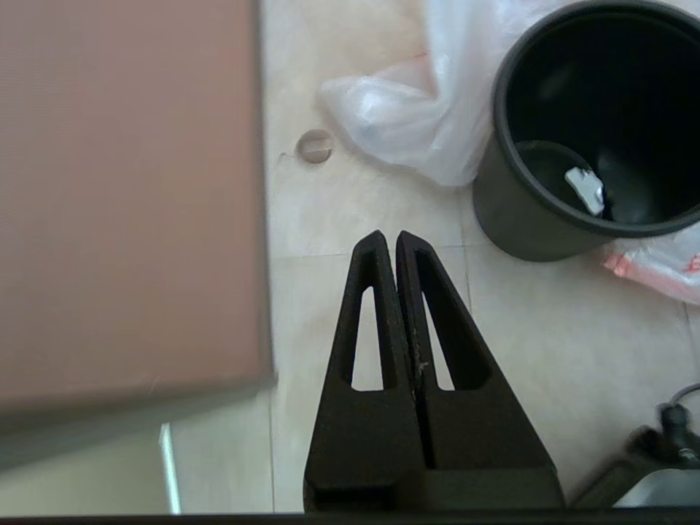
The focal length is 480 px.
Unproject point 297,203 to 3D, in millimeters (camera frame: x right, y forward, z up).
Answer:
(-84, 740, 92)

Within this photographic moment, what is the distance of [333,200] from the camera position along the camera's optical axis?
0.74 metres

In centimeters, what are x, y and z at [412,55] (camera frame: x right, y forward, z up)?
(10.4, 80.6, 35.0)

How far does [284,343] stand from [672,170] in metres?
0.55

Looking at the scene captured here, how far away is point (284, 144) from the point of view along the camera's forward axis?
0.77 m

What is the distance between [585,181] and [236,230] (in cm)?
53.2

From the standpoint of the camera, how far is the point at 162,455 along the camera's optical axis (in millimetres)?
694

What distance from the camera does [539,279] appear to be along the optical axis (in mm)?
713

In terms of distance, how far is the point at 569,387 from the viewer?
2.240 feet

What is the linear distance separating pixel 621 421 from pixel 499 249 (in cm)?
29.7

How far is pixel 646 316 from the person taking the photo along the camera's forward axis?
2.275 feet

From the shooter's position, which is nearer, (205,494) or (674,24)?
(674,24)

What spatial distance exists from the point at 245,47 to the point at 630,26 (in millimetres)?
515

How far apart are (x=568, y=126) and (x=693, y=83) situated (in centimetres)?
18.6

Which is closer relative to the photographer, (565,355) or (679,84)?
(679,84)

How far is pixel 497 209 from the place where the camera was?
58.2 centimetres

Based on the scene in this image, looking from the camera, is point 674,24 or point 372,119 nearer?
point 674,24

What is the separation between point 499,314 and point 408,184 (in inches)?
9.55

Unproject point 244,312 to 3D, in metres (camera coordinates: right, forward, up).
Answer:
(-0.138, 0.615, -0.065)

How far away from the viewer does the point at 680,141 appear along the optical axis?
1.838 feet

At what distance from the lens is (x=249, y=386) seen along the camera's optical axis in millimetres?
609
